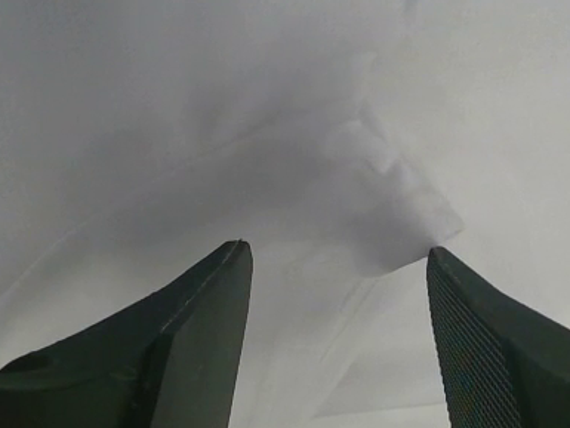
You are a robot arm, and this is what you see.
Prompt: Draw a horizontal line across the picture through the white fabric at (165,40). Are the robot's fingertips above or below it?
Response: below

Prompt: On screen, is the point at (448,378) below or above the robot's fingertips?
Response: below

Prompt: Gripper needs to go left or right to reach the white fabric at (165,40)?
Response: left

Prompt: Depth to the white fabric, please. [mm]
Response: ~137 mm

